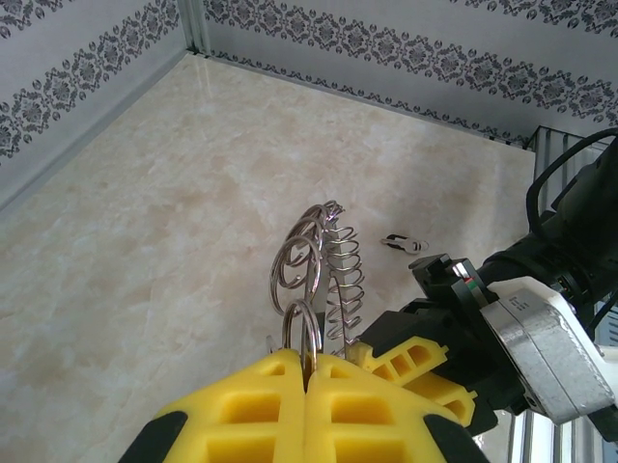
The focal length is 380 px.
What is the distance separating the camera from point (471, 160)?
0.639 meters

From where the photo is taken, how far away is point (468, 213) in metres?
0.573

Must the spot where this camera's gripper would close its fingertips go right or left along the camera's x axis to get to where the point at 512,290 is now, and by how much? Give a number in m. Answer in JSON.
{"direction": "right", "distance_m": 0.096}

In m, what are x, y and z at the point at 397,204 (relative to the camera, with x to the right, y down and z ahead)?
(0.144, -0.045, 0.578)

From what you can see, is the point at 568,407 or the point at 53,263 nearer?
the point at 568,407

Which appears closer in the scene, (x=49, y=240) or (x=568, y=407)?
(x=568, y=407)

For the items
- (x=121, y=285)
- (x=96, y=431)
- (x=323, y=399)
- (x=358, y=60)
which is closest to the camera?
(x=323, y=399)

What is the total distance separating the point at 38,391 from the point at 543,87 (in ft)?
2.786

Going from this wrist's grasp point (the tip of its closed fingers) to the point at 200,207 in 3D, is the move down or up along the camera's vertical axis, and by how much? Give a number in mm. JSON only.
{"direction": "up", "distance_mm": 74}

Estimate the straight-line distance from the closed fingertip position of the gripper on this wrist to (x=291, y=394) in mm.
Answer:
24

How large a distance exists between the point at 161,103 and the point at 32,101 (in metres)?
0.203

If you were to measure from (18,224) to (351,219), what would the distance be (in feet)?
1.558

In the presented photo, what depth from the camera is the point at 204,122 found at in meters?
0.672

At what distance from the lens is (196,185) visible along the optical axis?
1.924 feet

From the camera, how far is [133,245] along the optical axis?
520mm

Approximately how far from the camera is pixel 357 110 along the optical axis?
0.706 m

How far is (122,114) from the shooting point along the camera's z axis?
677 millimetres

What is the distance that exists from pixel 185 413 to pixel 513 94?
0.776 m

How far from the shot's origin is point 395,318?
22.7 centimetres

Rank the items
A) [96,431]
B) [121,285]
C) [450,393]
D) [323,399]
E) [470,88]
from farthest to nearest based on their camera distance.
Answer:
[470,88] → [121,285] → [96,431] → [450,393] → [323,399]

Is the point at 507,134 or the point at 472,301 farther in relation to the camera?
the point at 507,134

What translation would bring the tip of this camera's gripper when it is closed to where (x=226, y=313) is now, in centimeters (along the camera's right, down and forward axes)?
(-9.5, 6.3, 37.6)

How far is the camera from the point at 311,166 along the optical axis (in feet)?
2.026

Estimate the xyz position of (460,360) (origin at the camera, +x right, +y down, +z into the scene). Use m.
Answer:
(0.090, 0.072, 0.215)

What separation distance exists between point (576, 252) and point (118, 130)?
0.674 metres

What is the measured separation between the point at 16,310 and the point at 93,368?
0.438 ft

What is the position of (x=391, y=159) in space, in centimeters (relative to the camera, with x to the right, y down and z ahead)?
(14.8, -12.5, 63.3)
